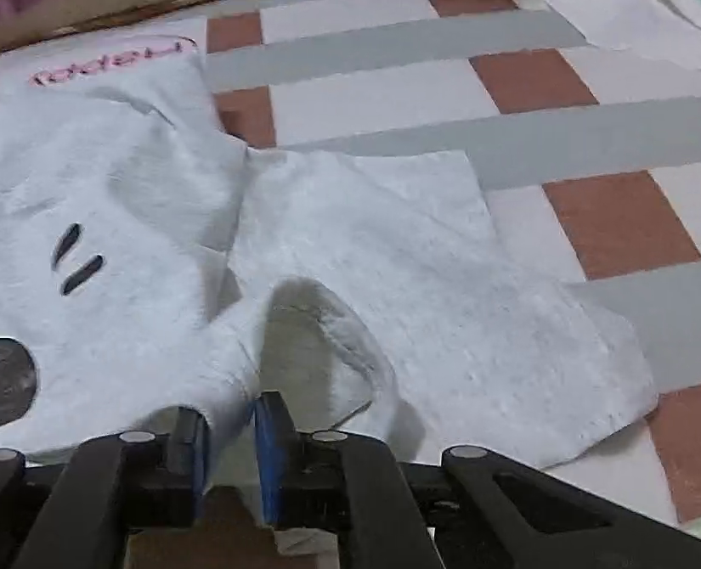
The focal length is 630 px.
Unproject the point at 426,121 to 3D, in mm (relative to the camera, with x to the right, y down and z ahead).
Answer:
(46, -95, 361)

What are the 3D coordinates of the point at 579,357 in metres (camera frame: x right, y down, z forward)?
(0.093, 0.029, 0.243)

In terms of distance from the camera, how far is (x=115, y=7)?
50.3cm

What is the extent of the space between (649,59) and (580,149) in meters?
0.13

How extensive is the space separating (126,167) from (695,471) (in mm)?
279

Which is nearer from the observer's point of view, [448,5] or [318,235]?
[318,235]

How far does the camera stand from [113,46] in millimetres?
473

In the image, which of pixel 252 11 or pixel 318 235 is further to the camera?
pixel 252 11

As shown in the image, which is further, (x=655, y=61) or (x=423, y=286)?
(x=655, y=61)

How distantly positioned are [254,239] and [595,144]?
0.20m

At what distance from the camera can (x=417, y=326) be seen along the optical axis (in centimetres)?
25.6

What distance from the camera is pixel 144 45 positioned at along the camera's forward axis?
467mm

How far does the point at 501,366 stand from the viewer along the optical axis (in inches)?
9.63

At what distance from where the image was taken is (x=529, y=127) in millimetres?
351

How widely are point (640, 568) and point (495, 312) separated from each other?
195 mm

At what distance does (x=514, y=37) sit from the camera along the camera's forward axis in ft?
1.38

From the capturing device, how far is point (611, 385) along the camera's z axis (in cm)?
23.5
